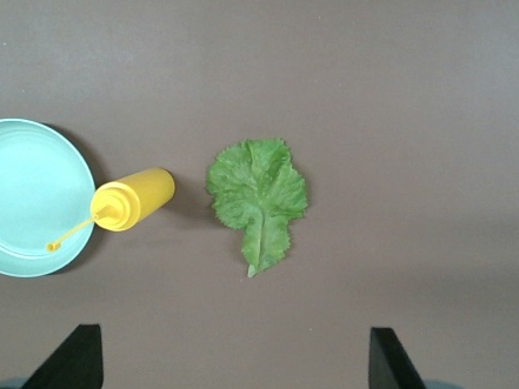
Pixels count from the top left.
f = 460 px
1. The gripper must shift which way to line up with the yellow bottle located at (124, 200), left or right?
left
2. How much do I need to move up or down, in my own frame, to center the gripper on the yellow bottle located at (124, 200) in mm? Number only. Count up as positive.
+4
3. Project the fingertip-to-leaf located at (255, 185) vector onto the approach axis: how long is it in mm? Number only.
384
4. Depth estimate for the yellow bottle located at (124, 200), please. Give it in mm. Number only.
418
